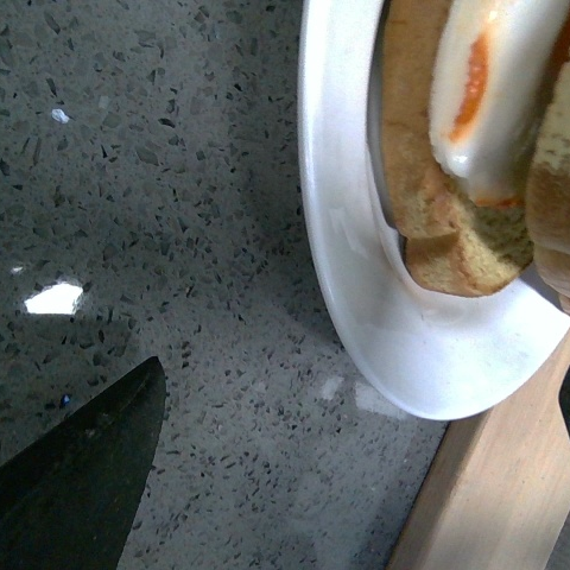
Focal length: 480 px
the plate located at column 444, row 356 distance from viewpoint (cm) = 15.5
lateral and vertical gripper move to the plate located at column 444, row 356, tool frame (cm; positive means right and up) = 3.2, -2.9
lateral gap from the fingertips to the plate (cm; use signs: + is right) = 3.2
